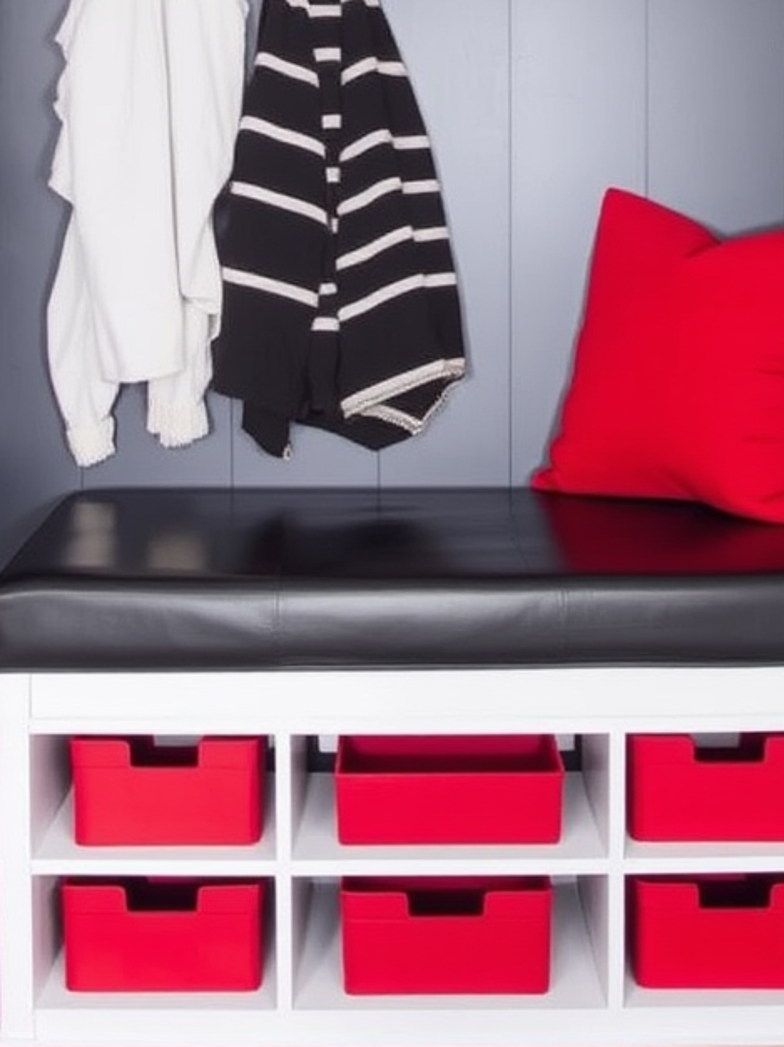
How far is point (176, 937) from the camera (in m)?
3.035
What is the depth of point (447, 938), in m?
3.020
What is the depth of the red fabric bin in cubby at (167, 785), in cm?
302.9
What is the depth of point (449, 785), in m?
3.041
